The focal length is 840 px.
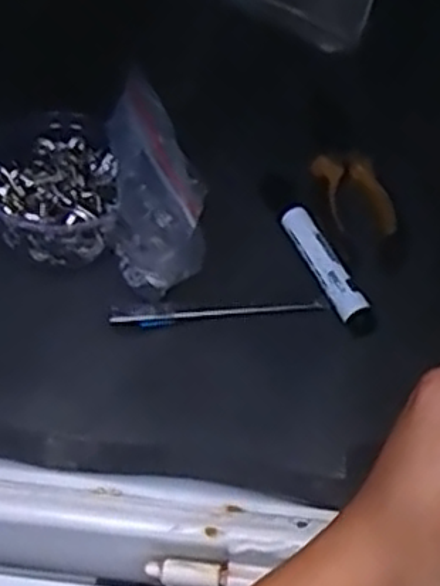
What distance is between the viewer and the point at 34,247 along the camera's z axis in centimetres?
49.3

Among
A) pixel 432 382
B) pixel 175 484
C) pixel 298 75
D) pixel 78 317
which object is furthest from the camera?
pixel 298 75

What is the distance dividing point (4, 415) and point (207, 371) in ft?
0.352

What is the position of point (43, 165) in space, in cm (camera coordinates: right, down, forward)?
(-10.4, -7.6, 50.7)

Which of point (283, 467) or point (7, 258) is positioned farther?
point (7, 258)

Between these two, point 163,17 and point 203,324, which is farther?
point 163,17

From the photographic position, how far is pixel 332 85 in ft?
2.045

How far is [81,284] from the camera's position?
1.633ft

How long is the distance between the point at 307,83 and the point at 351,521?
0.353 meters

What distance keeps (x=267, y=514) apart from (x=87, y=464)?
95mm

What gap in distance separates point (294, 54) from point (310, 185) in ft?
0.412

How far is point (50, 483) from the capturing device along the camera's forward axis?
44.2 cm

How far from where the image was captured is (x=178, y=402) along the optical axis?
463mm

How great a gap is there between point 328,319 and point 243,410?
0.246ft

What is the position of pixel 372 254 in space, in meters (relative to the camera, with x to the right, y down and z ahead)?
(0.093, -0.023, 0.508)

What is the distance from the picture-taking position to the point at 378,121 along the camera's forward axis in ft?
2.095

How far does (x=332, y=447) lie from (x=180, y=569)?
9.5 cm

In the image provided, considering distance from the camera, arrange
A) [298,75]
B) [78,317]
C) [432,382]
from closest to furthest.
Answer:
1. [432,382]
2. [78,317]
3. [298,75]

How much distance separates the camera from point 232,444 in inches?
17.70

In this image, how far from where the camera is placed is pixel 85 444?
448 mm

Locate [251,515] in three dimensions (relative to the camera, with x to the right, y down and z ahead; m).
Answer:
(0.016, 0.109, 0.428)

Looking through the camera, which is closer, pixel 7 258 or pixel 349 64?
pixel 7 258

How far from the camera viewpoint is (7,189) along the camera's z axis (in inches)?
19.50
